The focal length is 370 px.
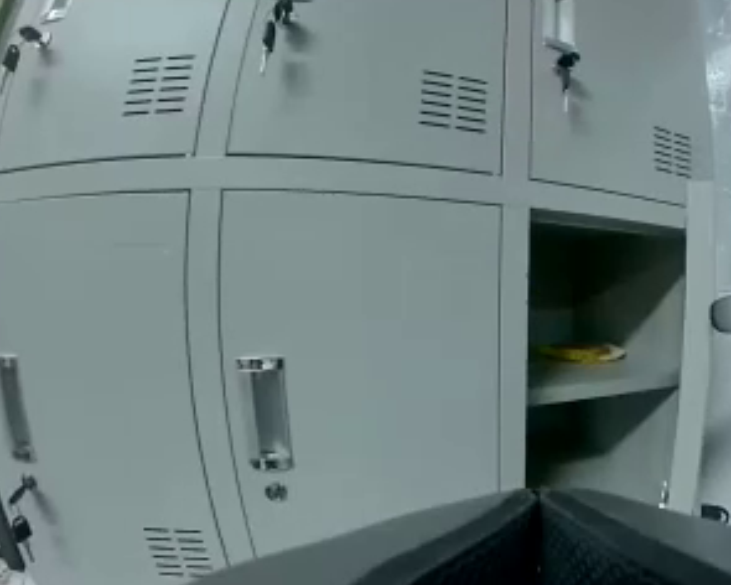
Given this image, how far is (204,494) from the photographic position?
36.0 centimetres

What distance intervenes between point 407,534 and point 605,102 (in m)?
0.475

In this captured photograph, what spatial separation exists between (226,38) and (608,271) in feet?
2.269

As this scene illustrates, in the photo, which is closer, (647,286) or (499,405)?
(499,405)

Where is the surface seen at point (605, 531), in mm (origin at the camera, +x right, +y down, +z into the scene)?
(49, 56, 63)

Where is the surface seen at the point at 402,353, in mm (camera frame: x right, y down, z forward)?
(33, 57, 357)

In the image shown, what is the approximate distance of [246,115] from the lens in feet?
1.172

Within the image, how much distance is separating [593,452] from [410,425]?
52.0cm

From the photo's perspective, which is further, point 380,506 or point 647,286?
point 647,286

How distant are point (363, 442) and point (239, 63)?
381mm

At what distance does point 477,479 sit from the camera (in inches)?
14.06

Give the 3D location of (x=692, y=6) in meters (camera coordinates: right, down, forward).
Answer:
(0.445, -0.475, 0.349)

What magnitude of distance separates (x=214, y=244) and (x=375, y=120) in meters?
0.184

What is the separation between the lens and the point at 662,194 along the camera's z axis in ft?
1.155

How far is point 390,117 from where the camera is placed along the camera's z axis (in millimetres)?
356

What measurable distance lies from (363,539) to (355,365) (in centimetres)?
27.7

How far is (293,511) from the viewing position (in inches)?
14.17

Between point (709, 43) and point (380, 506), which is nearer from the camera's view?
point (380, 506)

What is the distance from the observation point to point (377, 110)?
35.6cm

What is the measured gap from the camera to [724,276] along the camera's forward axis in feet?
1.387

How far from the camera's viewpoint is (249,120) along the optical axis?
1.173 feet
